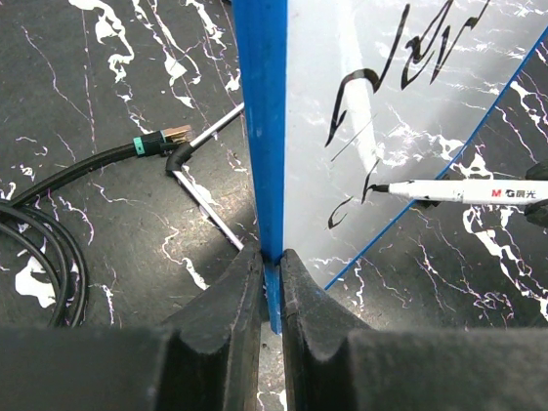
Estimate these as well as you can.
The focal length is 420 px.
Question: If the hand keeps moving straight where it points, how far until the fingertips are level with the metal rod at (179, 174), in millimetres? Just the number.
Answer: 136

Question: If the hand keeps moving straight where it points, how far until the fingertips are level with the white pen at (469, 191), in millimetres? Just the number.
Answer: 28

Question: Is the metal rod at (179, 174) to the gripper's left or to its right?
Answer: left

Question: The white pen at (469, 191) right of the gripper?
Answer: Yes

